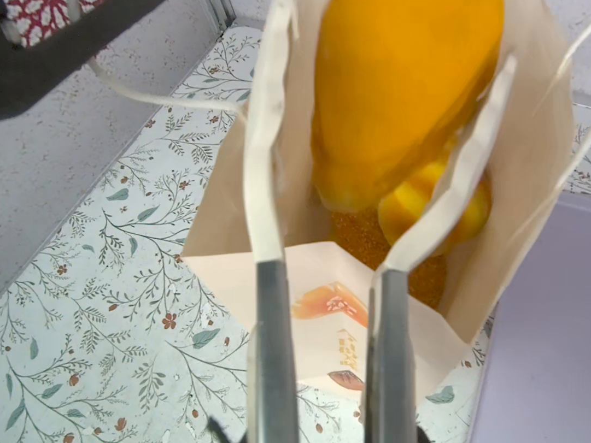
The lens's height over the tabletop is 15.1 in.
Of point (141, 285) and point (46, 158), point (46, 158) is higher.
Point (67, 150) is 0.7 in above the tabletop.
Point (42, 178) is 0.6 in above the tabletop.
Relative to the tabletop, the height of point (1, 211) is 1.0 in.
